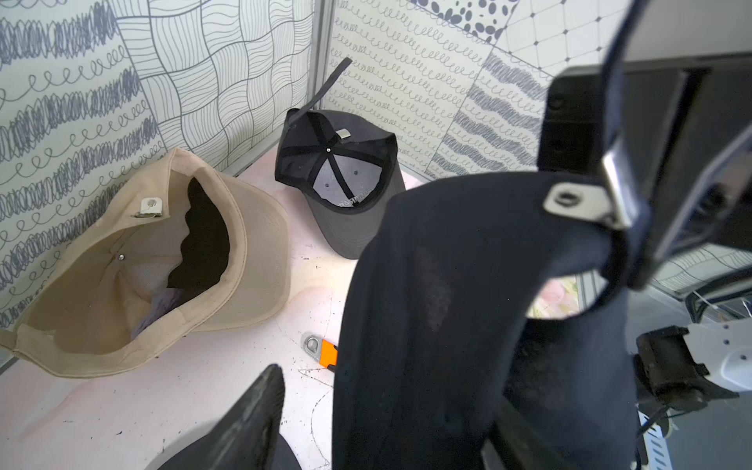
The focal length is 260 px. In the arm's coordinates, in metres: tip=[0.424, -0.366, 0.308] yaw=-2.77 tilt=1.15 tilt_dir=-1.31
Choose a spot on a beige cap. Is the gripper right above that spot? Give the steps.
Beige cap: pixel (74, 330)
Going straight down, the gripper lands at: (313, 430)
Error right in the picture ≈ -0.242 m
Error up in the picture ≈ 0.068 m
Picture right, in the arm's axes = (cos(yaw), sin(yaw)) = (cos(-2.77), sin(-2.77)) = (-0.932, -0.363)
Picture up, in the arm's axes = (-sin(yaw), cos(yaw)) = (0.363, -0.932)
Move = error right * picture right + error up * picture up = -0.242 * (-0.932, -0.363) + 0.068 * (0.363, -0.932) = (0.250, 0.024) m
Target = tip + move = (0.424, -0.366) + (0.250, 0.024) = (0.674, -0.342) m
Length of the move = sqrt(0.250^2 + 0.024^2) = 0.251 m
Lined up (within 0.02 m)? 0.251 >= 0.02, so no
